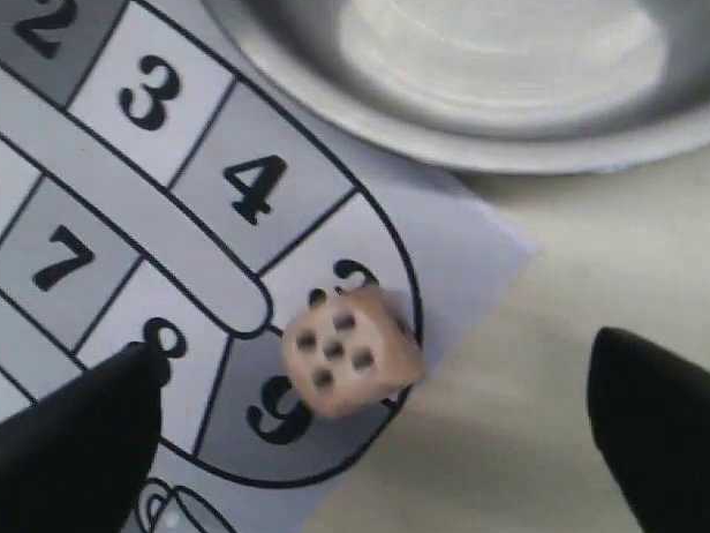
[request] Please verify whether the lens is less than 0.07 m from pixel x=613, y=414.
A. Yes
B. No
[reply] B. No
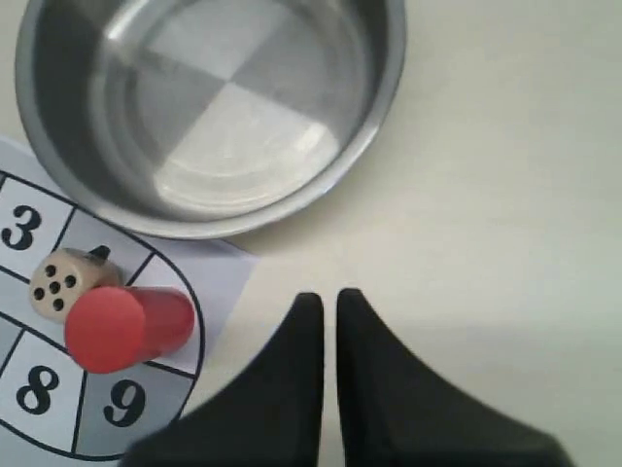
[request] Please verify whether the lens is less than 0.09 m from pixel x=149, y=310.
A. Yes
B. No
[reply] B. No
